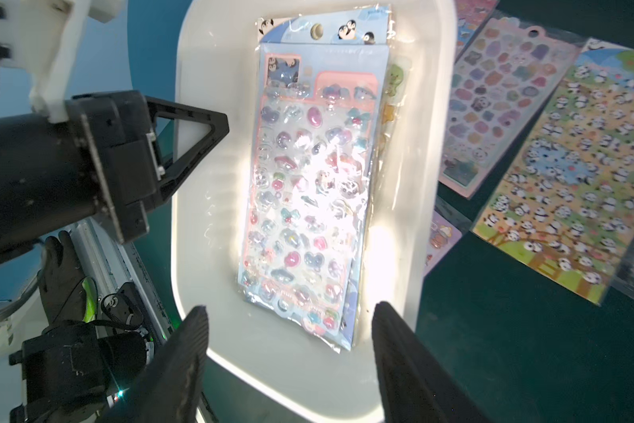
Q: How deep is the sticker sheet seen at (572, 200) relative to the fingertips, in the gripper's pointing direction?
1: 11.7 in
2: 6.0 in
3: 22.7 in
4: 43.9 in
A: 2
Q: How far must the arm move sideways so the gripper is aligned with the sticker sheet seen at (572, 200)?
1: 10.6 in to the left
2: 10.6 in to the right
A: 2
